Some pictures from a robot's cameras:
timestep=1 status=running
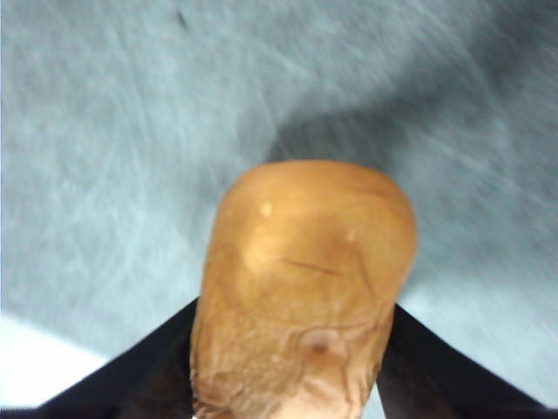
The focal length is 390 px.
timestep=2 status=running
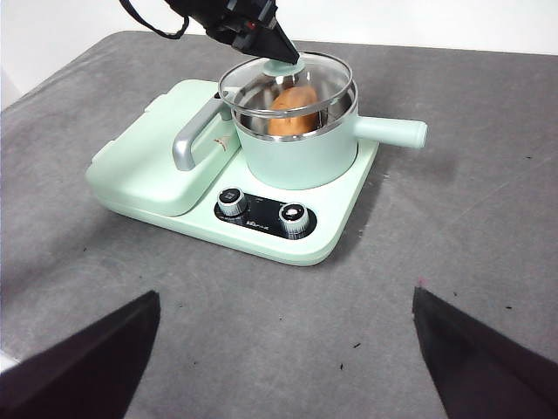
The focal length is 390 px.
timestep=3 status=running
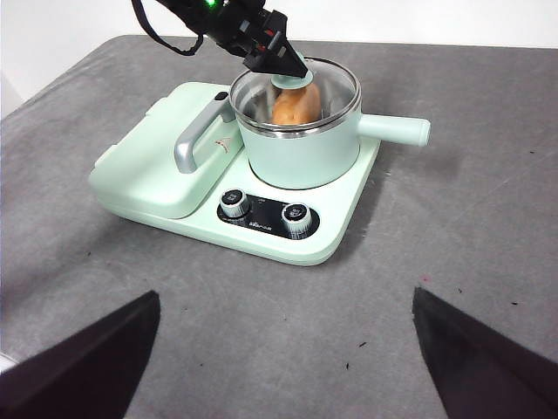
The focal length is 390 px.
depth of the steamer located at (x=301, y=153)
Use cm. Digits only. 44.6
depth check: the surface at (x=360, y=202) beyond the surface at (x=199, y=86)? nope
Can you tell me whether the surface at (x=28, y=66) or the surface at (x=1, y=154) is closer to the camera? surface at (x=1, y=154)
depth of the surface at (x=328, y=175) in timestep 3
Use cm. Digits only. 48.3
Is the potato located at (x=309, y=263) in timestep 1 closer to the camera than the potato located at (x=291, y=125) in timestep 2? yep
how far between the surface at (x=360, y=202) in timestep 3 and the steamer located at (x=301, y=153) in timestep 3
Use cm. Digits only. 13.3
